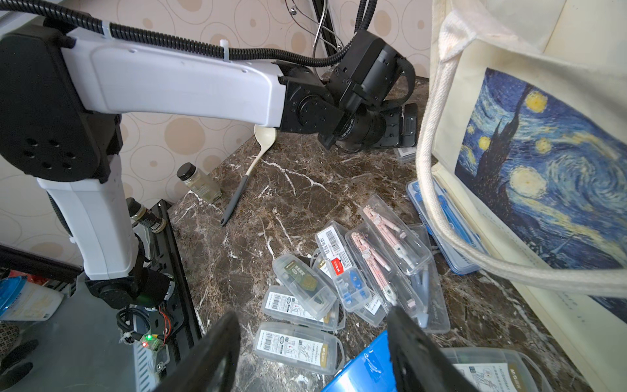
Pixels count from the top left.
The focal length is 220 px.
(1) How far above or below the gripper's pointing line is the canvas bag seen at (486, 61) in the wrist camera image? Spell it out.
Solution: Up ten centimetres.
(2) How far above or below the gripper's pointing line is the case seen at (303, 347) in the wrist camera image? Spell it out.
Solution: Down twenty-three centimetres.
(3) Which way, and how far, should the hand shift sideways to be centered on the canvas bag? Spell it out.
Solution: Right sixteen centimetres.
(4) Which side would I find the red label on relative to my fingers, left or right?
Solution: Right.
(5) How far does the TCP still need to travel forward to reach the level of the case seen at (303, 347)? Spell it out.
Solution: Twelve centimetres.
